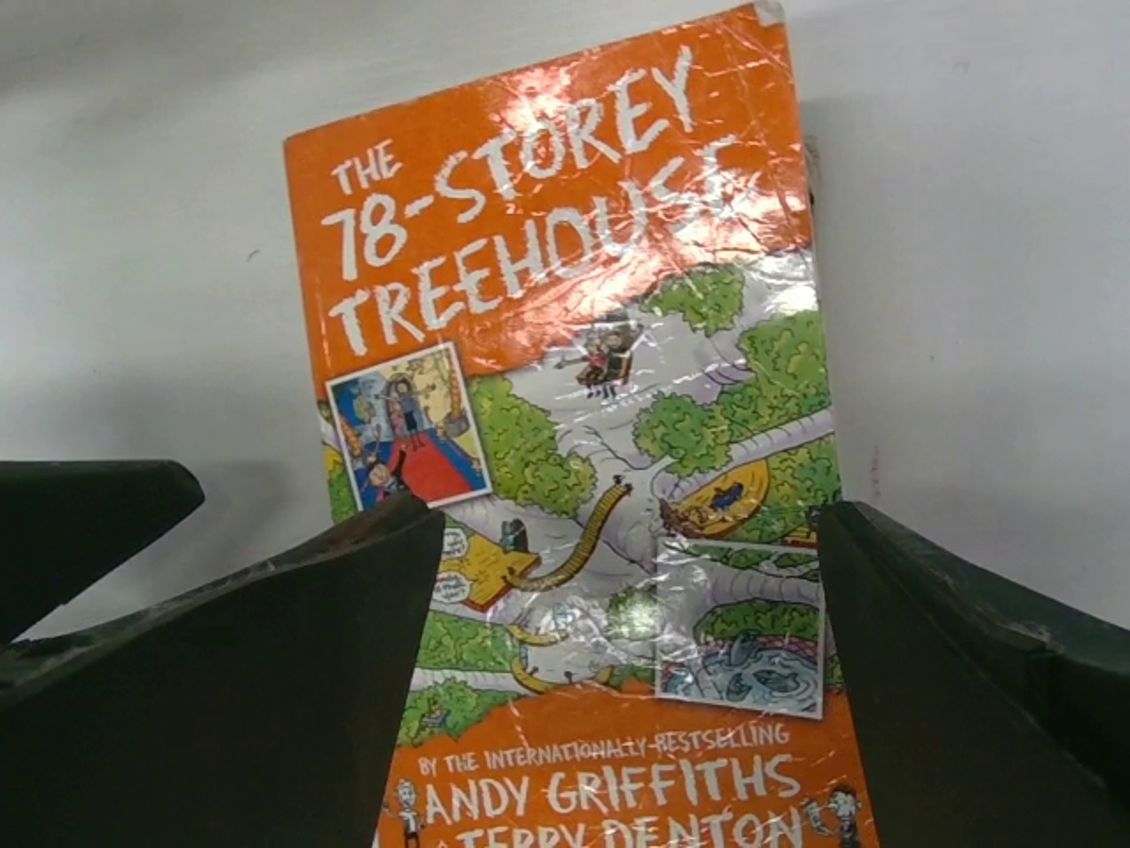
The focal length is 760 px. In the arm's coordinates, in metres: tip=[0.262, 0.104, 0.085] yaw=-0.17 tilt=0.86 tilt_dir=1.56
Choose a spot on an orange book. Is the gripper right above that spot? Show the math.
Orange book: at (553, 216)
Going straight down, the gripper lands at: (648, 497)
Gap right in the picture ≈ -0.022 m
Gap up in the picture ≈ 0.065 m
Picture right, in the arm's axes = (cos(yaw), sin(yaw)) = (cos(-0.17), sin(-0.17)) = (0.986, -0.169)
Picture up, in the arm's axes = (-sin(yaw), cos(yaw)) = (0.169, 0.986)
Move = gap right * picture right + gap up * picture up = -0.022 * (0.986, -0.169) + 0.065 * (0.169, 0.986) = (-0.011, 0.068) m
Goal = tip + move = (0.262, 0.104) + (-0.011, 0.068) = (0.251, 0.172) m
Distance to move = sqrt((-0.011)^2 + 0.068^2) = 0.069 m
Lined up (within 0.02 m)? 0.069 >= 0.02, so no
